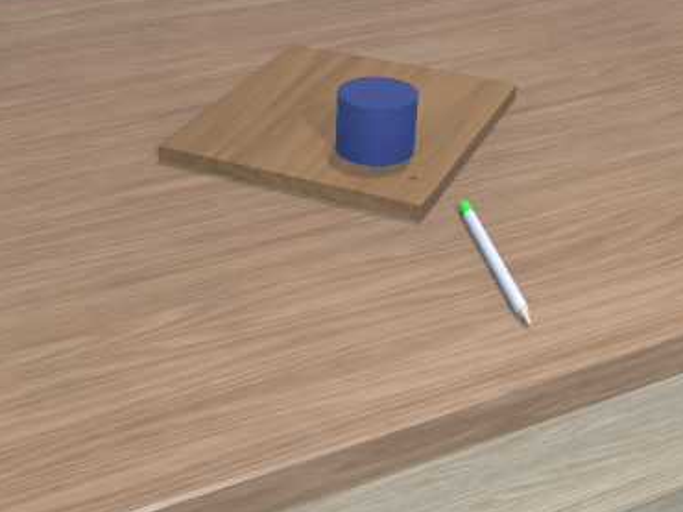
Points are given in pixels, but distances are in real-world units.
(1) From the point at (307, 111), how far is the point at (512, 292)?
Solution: around 10 inches
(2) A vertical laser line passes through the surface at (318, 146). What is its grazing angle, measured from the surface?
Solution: around 90°
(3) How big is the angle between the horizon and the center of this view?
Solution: around 31°
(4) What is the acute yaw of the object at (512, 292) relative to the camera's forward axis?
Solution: around 11°
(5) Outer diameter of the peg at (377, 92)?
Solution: around 2 inches
